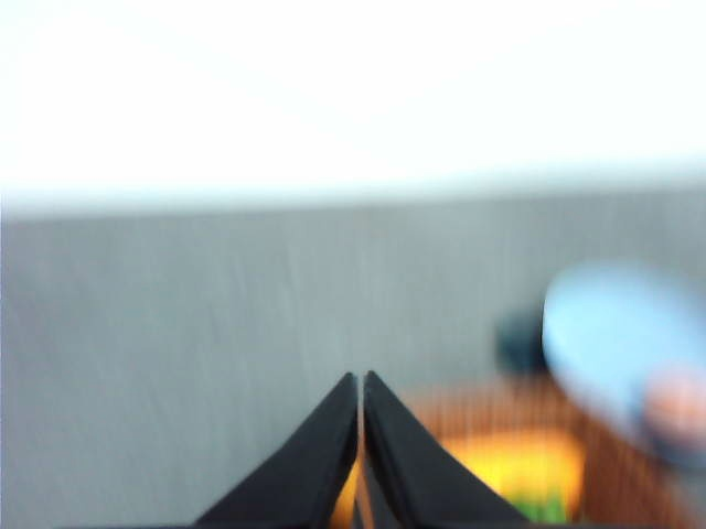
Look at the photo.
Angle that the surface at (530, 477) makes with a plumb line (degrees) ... 60°
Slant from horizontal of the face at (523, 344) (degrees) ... 3°
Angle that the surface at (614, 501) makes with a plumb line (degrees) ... 22°
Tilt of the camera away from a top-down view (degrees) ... 55°
